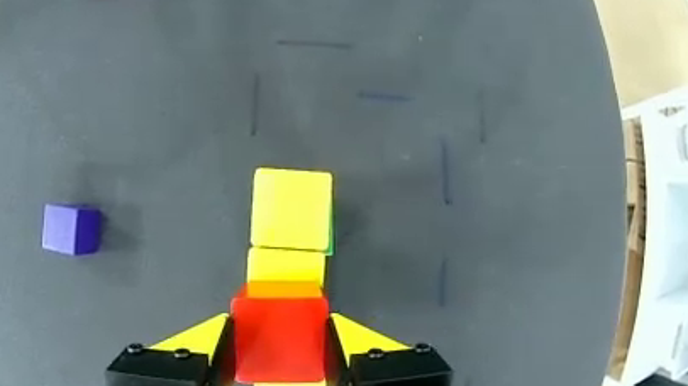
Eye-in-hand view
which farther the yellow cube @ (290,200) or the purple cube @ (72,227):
the purple cube
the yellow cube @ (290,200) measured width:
30 millimeters
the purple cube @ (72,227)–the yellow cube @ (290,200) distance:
150 millimeters
